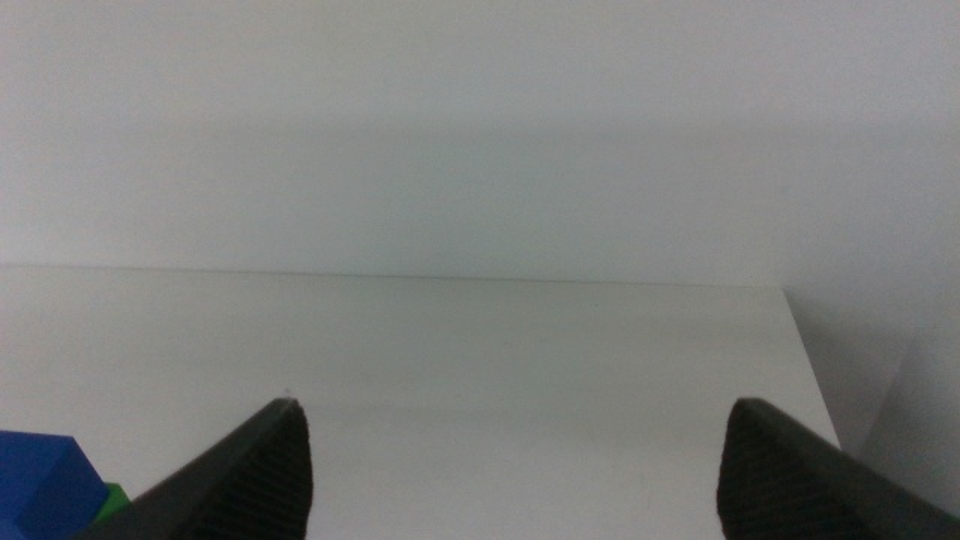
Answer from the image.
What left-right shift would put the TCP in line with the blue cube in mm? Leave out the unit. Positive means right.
-223
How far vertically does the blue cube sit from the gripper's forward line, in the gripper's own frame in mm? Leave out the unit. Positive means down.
+149
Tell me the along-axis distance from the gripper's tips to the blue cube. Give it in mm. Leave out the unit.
183
